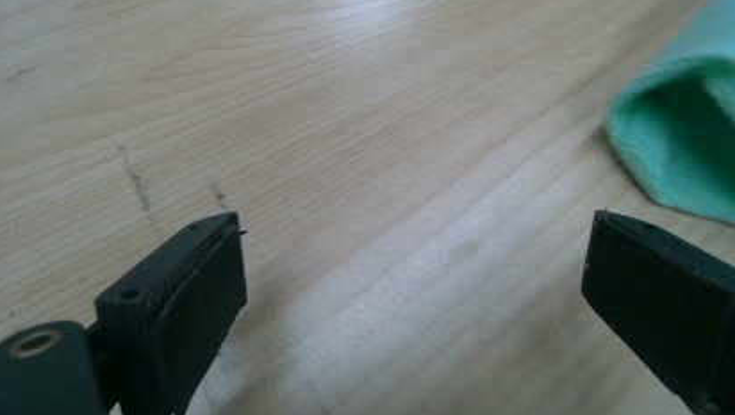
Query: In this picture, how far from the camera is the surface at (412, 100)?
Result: Roughly 14.3 centimetres from the viewpoint.
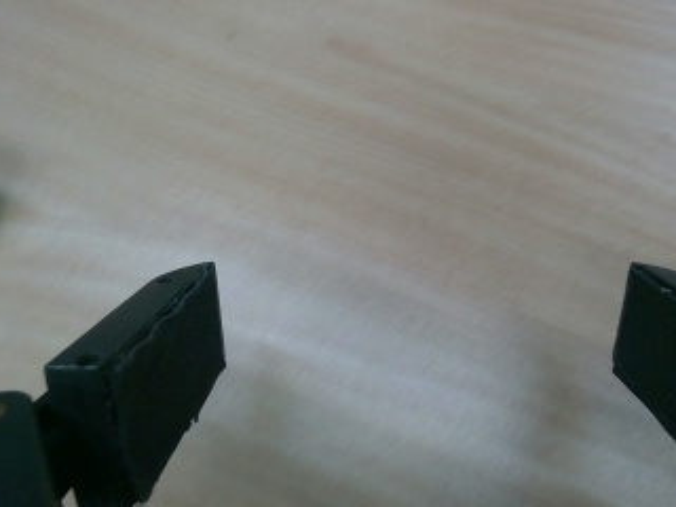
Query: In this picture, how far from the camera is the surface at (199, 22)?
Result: Roughly 17.1 centimetres from the viewpoint.
